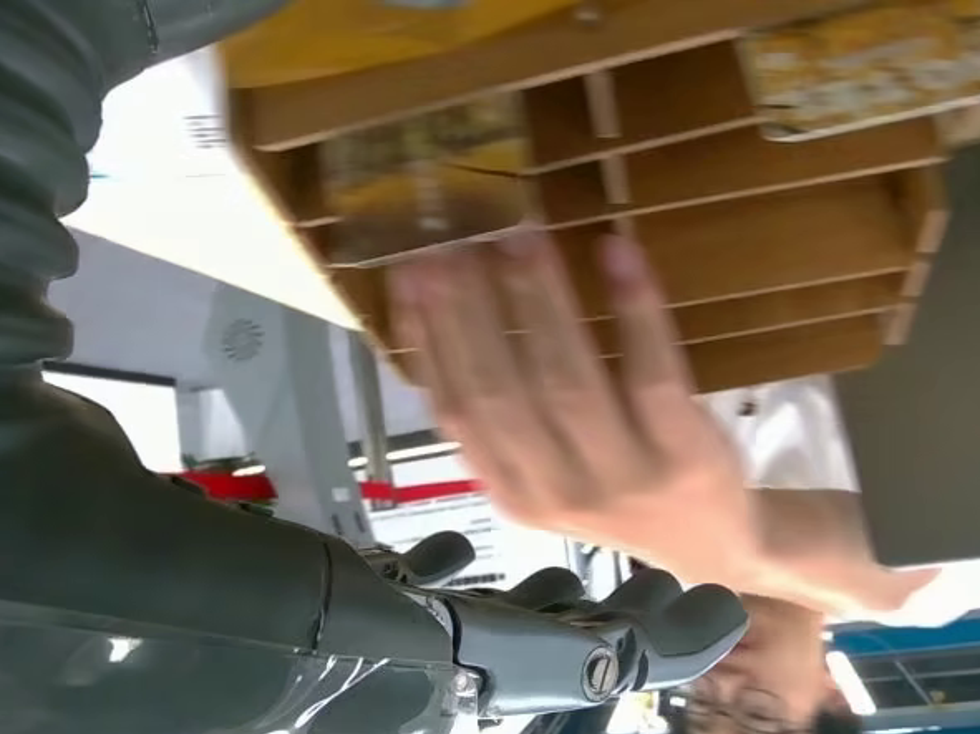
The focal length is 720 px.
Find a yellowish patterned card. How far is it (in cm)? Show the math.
Location: (426, 183)
Edges: (413, 117), (446, 242)
Apparent span = √((446 - 413)² + (242 - 117)²) = 129 px
Physical span ≈ 3.8 cm
Distance = focal length · physical span / apparent span = 720 · 3.8 / 129 = 21.2 cm
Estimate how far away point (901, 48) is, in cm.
17.3
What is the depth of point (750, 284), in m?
0.278
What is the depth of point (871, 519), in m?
0.359
